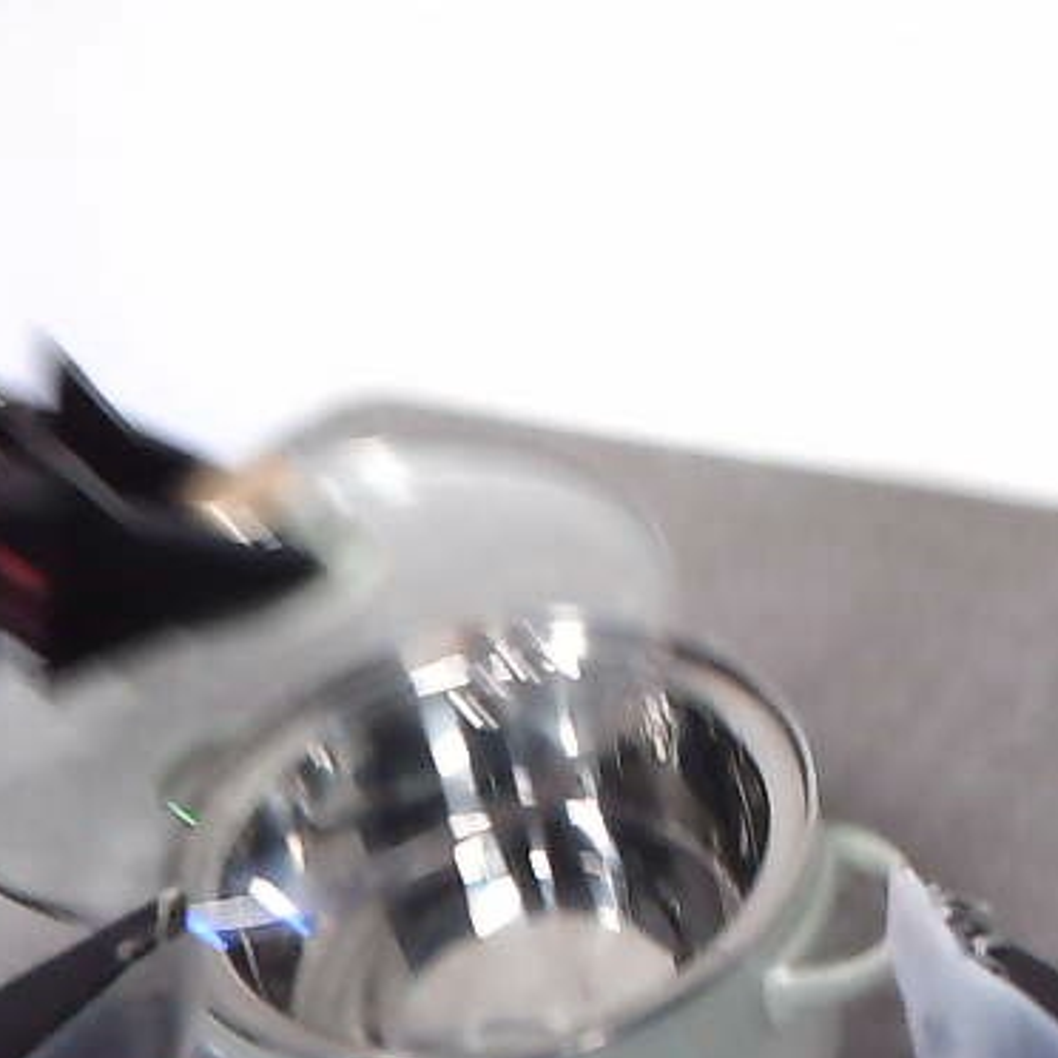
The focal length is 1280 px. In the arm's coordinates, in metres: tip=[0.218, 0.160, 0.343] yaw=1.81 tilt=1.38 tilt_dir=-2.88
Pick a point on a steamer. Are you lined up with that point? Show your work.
Steamer: pixel (501, 968)
Where the gripper would land if it went straight down: below the picture
Gap right in the picture: about -0.050 m
Gap up in the picture: about 0.296 m
Picture right, in the arm's axes = (cos(yaw), sin(yaw)) = (cos(1.81), sin(1.81)) = (-0.237, 0.972)
Picture up, in the arm's axes = (-sin(yaw), cos(yaw)) = (-0.972, -0.237)
Move = gap right * picture right + gap up * picture up = -0.050 * (-0.237, 0.972) + 0.296 * (-0.972, -0.237) = (-0.276, -0.119) m
Target = tip + move = (0.218, 0.160) + (-0.276, -0.119) = (-0.058, 0.041) m
Distance to move = sqrt((-0.276)^2 + (-0.119)^2) = 0.301 m
Lined up (within 0.02 m)? 0.301 >= 0.02, so no
